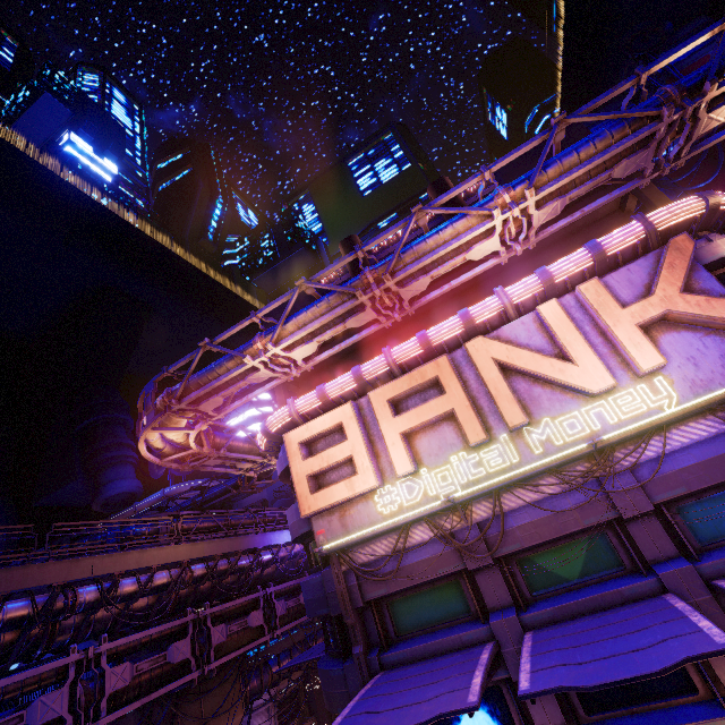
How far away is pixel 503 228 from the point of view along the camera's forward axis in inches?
497

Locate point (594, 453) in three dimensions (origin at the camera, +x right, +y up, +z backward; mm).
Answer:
(7184, -2828, -11242)

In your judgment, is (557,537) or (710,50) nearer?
(557,537)

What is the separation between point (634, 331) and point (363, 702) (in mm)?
13081

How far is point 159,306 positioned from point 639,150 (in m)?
74.0

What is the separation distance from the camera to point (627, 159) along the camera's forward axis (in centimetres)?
1109

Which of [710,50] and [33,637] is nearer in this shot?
[33,637]

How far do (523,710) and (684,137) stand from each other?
18.0 m

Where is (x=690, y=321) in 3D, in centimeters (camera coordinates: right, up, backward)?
(963, 121, -1065)

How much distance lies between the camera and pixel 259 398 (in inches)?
2223

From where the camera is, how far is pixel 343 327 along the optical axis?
14.2 metres

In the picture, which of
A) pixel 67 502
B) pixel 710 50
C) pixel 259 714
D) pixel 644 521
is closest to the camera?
pixel 644 521

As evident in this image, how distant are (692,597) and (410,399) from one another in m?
9.50

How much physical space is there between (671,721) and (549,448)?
7.20m

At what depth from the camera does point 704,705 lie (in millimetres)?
9391

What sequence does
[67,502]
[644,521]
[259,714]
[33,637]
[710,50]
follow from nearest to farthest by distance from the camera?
[644,521], [33,637], [259,714], [710,50], [67,502]

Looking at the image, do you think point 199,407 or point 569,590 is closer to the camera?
point 569,590

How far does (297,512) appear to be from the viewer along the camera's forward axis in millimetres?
15805

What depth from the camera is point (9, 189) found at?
47375 mm

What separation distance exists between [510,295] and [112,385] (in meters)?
70.5

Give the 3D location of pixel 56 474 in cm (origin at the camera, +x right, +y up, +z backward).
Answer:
(-4290, -1562, -5075)

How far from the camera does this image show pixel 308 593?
48.4ft

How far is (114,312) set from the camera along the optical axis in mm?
62438
